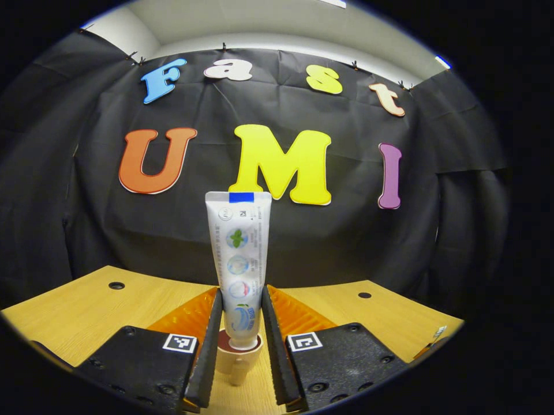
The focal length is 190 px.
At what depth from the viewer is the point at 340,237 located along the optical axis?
589mm

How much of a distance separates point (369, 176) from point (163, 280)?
80.0cm

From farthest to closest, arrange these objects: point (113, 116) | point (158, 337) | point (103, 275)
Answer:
point (113, 116) → point (103, 275) → point (158, 337)

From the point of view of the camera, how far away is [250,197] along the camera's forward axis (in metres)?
0.11

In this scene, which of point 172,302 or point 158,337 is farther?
point 172,302

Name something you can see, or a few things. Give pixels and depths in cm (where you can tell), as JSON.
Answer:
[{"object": "cup", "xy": [237, 357]}, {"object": "toothpaste", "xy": [240, 265], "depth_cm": 11.2}]

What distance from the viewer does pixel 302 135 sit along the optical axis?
22.68 inches

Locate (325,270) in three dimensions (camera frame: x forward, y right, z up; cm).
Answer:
(59.1, 17.4, -24.0)

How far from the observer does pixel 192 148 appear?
51.8cm

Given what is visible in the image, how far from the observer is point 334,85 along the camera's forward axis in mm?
636

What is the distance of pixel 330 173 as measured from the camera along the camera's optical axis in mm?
582

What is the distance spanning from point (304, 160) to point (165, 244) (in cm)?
53.0

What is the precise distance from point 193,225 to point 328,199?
425mm

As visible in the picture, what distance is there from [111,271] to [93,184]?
36.4 cm

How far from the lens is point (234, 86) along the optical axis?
550 millimetres

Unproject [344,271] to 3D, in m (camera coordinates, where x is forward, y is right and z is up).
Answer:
(0.623, 0.261, -0.265)

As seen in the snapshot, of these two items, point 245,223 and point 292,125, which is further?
point 292,125

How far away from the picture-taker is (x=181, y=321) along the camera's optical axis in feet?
0.26
